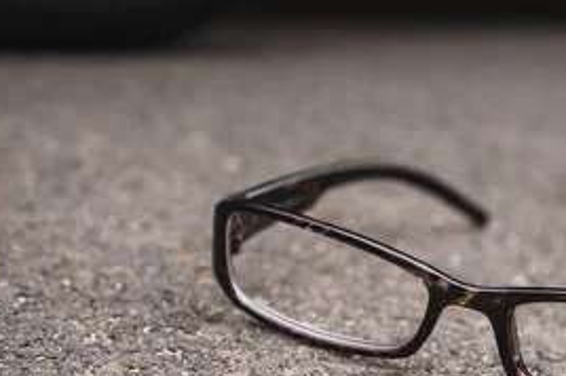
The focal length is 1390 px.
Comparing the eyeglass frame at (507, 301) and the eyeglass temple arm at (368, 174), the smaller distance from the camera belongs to the eyeglass frame.
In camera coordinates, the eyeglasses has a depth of 32.2cm.
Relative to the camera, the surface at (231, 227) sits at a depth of 31.2cm.
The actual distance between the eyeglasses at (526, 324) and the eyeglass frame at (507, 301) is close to 4.7cm.
